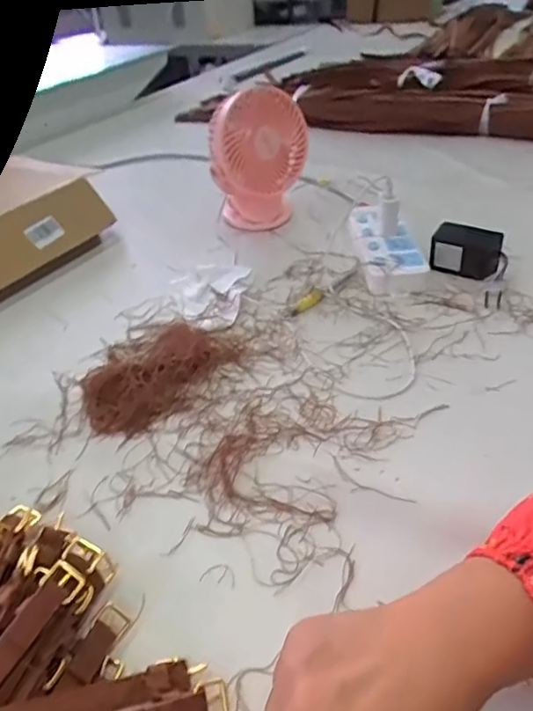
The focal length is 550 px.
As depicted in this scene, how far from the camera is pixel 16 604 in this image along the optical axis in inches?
12.52

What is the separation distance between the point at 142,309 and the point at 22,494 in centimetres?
26.5

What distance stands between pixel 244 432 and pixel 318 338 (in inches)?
6.30

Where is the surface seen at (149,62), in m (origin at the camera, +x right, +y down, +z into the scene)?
(-0.284, -0.714, 1.335)

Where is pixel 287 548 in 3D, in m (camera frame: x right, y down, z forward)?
(0.015, 0.139, 0.393)

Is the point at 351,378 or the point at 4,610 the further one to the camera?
the point at 351,378

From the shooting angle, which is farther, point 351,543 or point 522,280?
point 522,280

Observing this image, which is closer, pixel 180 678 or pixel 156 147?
pixel 180 678

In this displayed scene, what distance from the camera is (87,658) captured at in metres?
0.33

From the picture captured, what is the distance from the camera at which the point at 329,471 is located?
428 mm

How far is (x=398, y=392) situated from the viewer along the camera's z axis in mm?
507

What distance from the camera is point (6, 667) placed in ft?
0.98

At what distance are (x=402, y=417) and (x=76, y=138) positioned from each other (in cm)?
136.8

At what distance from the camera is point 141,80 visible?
1.38m

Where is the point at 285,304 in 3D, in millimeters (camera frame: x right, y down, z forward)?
(22, -59, 632)

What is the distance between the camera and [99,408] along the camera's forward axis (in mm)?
494

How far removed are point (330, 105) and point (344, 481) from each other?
35.64 inches

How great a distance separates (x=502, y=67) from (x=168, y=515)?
3.256ft

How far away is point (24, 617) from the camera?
313mm

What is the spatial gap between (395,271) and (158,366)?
0.29 meters

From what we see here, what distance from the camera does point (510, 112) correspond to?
37.89 inches

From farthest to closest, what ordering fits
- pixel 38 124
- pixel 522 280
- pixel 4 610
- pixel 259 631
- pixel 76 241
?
pixel 38 124 > pixel 76 241 > pixel 522 280 > pixel 259 631 > pixel 4 610

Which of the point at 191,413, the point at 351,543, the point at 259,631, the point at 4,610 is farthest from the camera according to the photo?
the point at 191,413
